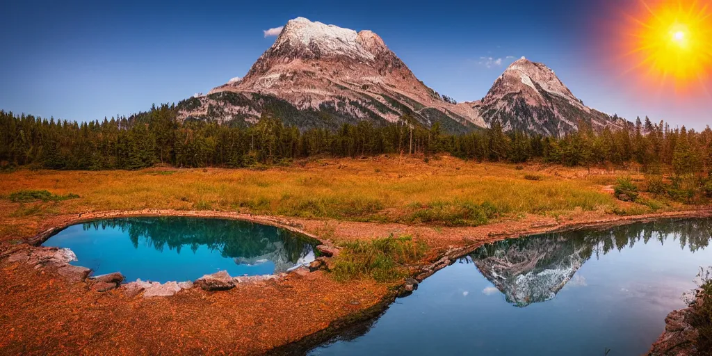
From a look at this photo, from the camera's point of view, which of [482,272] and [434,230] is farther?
[434,230]

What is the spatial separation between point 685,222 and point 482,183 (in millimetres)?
16186

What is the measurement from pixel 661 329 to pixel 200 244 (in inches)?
862

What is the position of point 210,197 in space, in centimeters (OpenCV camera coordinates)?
(-1227, 167, 3200)

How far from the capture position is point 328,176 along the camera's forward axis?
50438 mm

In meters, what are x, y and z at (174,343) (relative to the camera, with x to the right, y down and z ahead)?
(-4.47, 4.09, 9.37)

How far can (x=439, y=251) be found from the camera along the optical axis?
731 inches

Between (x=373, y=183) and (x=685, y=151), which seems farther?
(x=685, y=151)

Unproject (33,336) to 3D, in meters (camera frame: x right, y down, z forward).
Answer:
(-8.00, 3.93, 9.43)

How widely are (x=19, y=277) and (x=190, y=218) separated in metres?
14.2

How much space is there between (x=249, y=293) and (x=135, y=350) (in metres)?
4.03

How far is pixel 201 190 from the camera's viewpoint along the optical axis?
3547 cm

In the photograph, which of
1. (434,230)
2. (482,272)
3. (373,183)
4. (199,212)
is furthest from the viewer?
(373,183)

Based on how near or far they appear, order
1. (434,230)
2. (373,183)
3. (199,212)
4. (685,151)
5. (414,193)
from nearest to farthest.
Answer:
(434,230) → (199,212) → (414,193) → (373,183) → (685,151)

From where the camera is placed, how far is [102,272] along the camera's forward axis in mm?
16484

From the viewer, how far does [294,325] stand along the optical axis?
10.7 metres

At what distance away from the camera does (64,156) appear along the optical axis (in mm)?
79500

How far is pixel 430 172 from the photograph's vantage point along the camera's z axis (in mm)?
60906

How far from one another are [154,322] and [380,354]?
618 centimetres

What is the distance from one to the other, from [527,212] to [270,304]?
865 inches

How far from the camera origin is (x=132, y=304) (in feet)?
37.3

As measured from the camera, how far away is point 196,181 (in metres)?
42.6

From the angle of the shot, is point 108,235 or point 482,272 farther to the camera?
point 108,235
